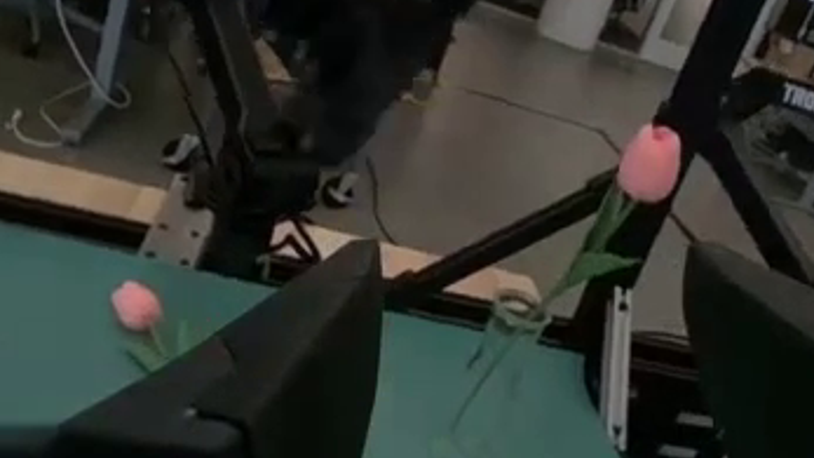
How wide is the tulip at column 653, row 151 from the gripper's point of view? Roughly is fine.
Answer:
~35 mm.
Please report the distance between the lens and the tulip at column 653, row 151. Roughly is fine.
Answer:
~452 mm.
